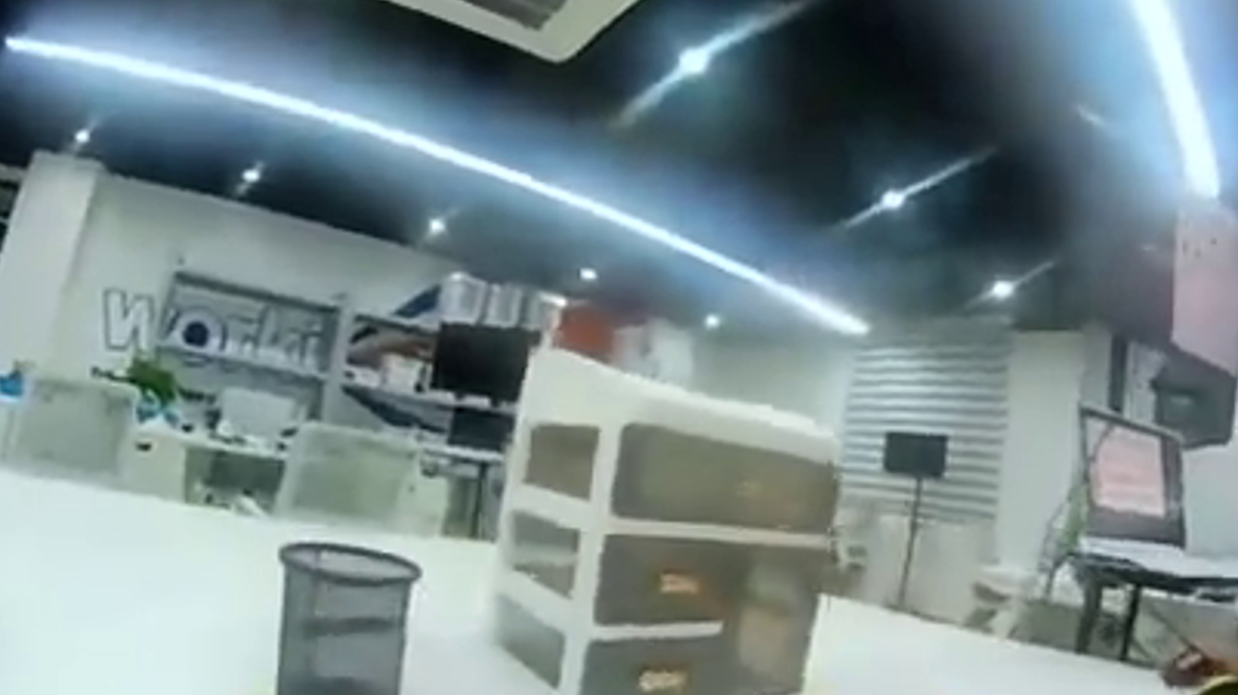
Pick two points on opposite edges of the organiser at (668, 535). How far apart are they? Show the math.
Actual span ≈ 26.6 cm
Edges: (499, 516), (816, 595)
Span in the image = √((816 - 499)² + (595 - 516)²) = 327 px
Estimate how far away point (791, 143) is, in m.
3.226
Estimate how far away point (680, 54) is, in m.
2.648
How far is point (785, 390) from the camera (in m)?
6.275
